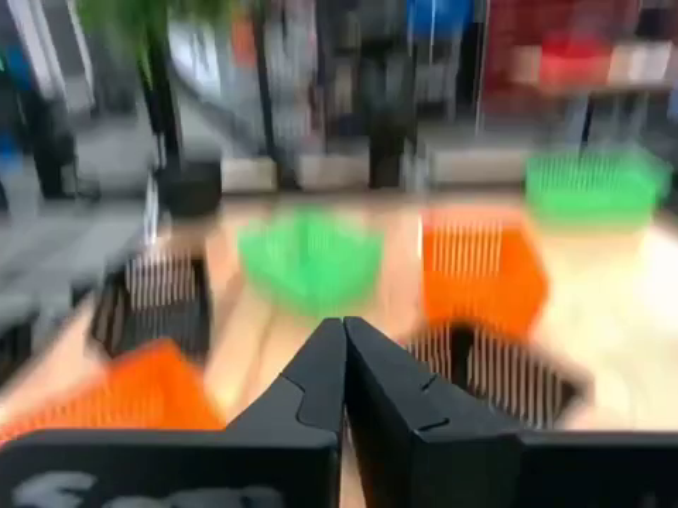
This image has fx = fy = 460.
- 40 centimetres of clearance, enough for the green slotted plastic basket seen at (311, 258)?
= Yep.
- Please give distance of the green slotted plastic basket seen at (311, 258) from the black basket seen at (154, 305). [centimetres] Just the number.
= 19.7
